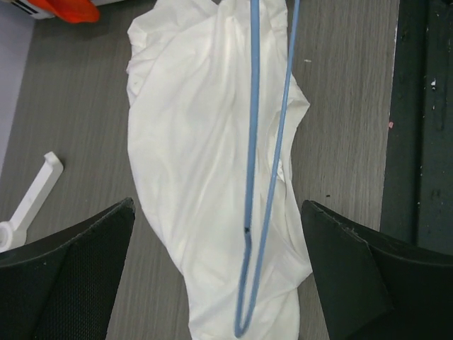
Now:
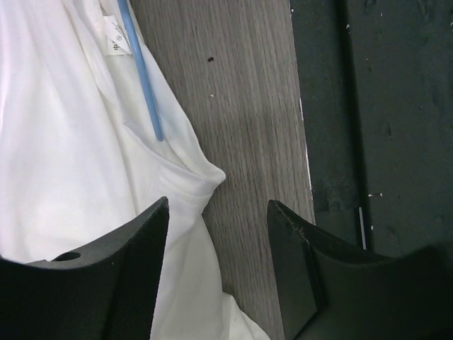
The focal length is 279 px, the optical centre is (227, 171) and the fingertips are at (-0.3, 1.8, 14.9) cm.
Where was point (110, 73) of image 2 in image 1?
[270, 188]
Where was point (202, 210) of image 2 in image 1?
[300, 282]
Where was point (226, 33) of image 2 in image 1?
[341, 184]
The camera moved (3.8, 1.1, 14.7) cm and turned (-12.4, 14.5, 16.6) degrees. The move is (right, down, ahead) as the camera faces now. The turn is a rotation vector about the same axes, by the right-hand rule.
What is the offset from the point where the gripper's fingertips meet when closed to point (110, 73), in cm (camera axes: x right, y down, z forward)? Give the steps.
Match in image 1: (270, 188)
Lens distortion: small
Corrected for the turn = (270, 188) rotated by (12.4, -14.5, -16.6) degrees = (194, 125)
Shift in x = 194 − 110 = 84 px
Pixels from centre = 194 − 227 = -33 px
Depth = (focal length × move right − pixels from centre × move ahead) ÷ shift = (279 × 3.8 − (-33) × 14.7) ÷ 84 = (1060.2 − (-485.1)) ÷ 84 = 1545.3 ÷ 84 = 18.4 cm
Right of the camera = (x − centre x) × depth ÷ focal length = (110 − 227) × 18.4 ÷ 279 = -7.7 cm
Down from the camera = (y − centre y) × depth ÷ focal length = (73 − 171) × 18.4 ÷ 279 = -6.5 cm
Offset = (right, down, depth) − fingertips = (-7.7, -6.5, 18.4) − (-0.3, 1.8, 14.9) = (-7.4, -8.3, 3.5) cm
If I closed now, would that point be between the fingertips? no
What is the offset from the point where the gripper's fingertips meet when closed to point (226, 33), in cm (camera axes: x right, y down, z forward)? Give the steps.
Match in image 1: (341, 184)
Lens distortion: small
Corrected for the turn = (341, 184) rotated by (12.4, -14.5, -16.6) degrees = (258, 103)
Shift in y = 103 − 33 = 70 px
Pixels from centre = 103 − 171 = -68 px
Depth = (focal length × move down − pixels from centre × move ahead) ÷ shift = (279 × 1.1 − (-68) × 14.7) ÷ 70 = (306.9 − (-999.6)) ÷ 70 = 1306.5 ÷ 70 = 18.7 cm
Right of the camera = (x − centre x) × depth ÷ focal length = (226 − 227) × 18.7 ÷ 279 = -0.1 cm
Down from the camera = (y − centre y) × depth ÷ focal length = (33 − 171) × 18.7 ÷ 279 = -9.2 cm
Offset = (right, down, depth) − fingertips = (-0.1, -9.2, 18.7) − (-0.3, 1.8, 14.9) = (0.2, -11.0, 3.8) cm
If I closed now, would that point be between the fingertips? no
